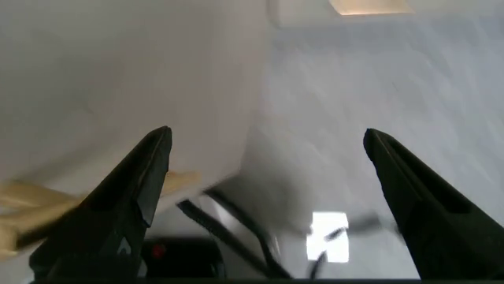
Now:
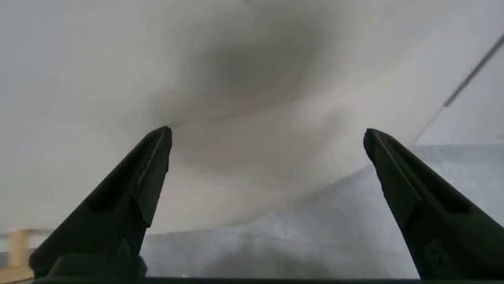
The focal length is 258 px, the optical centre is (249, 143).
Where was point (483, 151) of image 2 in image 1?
[326, 34]
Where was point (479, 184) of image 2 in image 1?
[321, 58]
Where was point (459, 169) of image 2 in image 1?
[310, 48]
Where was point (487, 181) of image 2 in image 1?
[326, 56]
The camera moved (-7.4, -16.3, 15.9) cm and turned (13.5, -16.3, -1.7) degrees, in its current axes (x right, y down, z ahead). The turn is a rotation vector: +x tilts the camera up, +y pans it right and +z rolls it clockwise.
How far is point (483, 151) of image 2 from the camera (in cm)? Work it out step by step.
In image 1: (326, 34)
Lens distortion: small
Corrected for the turn = (326, 34) rotated by (-13.5, 16.3, 1.7) degrees = (409, 94)
Shift in x = 409 - 483 = -74 px
Pixels from centre = 409 - 249 = 160 px
Depth = (focal length * move right - pixels from centre * move ahead) / shift = (258 * (-7.4) - 160 * 15.9) / (-74) = (-1909.2 - 2544) / (-74) = -4453.2 / (-74) = 60.2 cm
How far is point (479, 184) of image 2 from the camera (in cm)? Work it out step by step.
In image 1: (321, 58)
Lens distortion: small
Corrected for the turn = (321, 58) rotated by (-13.5, 16.3, 1.7) degrees = (405, 119)
Shift in x = 405 - 479 = -74 px
Pixels from centre = 405 - 249 = 156 px
Depth = (focal length * move right - pixels from centre * move ahead) / shift = (258 * (-7.4) - 156 * 15.9) / (-74) = (-1909.2 - 2480.4) / (-74) = -4389.6 / (-74) = 59.3 cm
